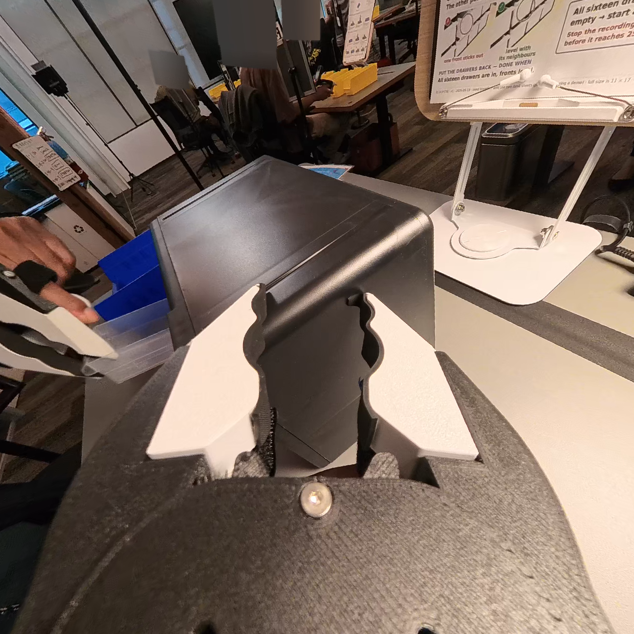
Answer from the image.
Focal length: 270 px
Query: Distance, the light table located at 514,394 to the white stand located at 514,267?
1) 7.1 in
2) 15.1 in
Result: 1
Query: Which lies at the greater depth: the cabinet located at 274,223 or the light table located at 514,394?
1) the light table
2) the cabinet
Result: 1
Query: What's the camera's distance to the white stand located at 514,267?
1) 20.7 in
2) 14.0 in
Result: 2
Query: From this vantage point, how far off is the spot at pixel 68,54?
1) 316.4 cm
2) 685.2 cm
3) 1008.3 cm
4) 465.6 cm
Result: 4
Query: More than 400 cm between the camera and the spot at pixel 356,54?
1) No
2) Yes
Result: 1
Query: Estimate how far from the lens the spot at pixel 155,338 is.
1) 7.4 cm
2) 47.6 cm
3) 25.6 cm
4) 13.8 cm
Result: 3
